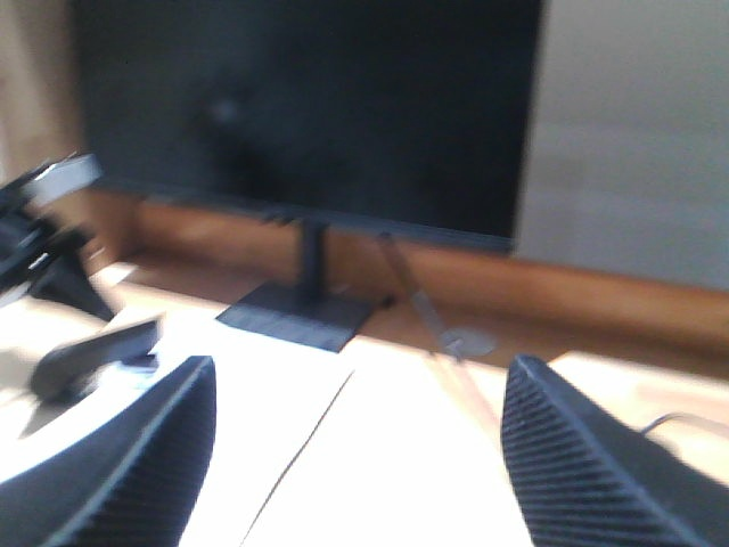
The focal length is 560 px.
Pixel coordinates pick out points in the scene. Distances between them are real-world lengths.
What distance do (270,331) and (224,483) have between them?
0.245 meters

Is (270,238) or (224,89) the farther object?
(270,238)

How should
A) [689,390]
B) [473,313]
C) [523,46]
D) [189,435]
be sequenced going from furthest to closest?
[473,313]
[689,390]
[523,46]
[189,435]

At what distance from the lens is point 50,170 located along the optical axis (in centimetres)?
43.0

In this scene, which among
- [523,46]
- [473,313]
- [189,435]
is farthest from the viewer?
[473,313]

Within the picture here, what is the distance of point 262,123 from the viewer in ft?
2.013

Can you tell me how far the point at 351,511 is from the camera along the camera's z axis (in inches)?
17.43

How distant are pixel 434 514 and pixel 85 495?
1.392 ft

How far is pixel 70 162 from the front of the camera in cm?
43.1

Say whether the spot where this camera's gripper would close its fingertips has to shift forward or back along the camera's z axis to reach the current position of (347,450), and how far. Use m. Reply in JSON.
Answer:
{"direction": "forward", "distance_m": 0.385}

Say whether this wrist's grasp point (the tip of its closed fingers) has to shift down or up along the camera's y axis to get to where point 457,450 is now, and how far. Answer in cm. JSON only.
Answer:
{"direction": "down", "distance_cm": 14.7}

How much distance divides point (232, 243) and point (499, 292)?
41.0cm

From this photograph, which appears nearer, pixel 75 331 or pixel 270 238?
pixel 75 331

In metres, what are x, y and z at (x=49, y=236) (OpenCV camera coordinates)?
(-0.275, -0.016, 0.501)

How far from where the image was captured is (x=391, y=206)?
58.4 cm

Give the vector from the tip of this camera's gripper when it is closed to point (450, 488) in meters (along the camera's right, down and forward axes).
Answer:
(0.073, 0.164, 0.351)

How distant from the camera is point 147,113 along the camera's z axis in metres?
0.668

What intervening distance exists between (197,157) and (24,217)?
21.5 cm

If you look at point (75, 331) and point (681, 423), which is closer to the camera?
point (681, 423)

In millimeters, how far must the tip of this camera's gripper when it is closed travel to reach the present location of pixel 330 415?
448

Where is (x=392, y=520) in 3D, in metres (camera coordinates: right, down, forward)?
(0.023, 0.204, 0.436)

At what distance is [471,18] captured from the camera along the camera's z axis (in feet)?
1.653

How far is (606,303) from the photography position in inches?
27.82

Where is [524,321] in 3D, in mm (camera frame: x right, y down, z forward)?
(212, 89, 743)

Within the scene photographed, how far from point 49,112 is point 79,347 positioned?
1.184ft

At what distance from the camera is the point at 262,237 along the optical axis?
856 millimetres

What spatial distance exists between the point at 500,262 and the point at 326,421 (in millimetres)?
332
